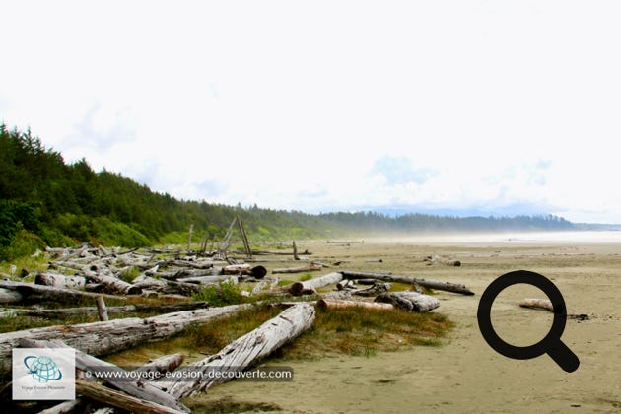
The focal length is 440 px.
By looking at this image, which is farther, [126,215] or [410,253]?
[126,215]

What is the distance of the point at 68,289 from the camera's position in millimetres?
10984

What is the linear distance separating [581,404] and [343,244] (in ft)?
233

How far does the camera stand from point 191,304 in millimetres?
9273

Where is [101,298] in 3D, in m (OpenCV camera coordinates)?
(-3.26, 1.42, 6.86)

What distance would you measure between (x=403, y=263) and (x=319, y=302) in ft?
61.1

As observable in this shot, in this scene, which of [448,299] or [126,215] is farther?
[126,215]

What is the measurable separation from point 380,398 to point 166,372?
2.53m

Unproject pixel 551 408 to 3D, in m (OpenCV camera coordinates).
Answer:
(2.59, 2.17, 4.73)

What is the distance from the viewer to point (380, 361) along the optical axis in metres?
6.74

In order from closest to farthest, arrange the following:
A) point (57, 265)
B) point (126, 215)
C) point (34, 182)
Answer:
point (57, 265) < point (34, 182) < point (126, 215)

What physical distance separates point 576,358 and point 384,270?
610 inches

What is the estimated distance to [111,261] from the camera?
22.2 m

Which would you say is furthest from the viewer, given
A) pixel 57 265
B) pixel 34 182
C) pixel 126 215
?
pixel 126 215

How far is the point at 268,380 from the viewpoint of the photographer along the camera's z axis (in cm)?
573

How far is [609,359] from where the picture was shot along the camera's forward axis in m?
6.75

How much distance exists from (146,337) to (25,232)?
23305mm

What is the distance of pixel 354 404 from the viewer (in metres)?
4.88

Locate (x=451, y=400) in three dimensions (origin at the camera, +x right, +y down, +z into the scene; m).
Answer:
(1.62, 2.22, 5.04)

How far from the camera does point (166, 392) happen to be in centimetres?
420

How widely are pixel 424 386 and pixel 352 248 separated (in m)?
50.8

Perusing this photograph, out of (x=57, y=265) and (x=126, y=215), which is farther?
(x=126, y=215)

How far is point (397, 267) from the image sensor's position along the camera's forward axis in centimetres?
2423
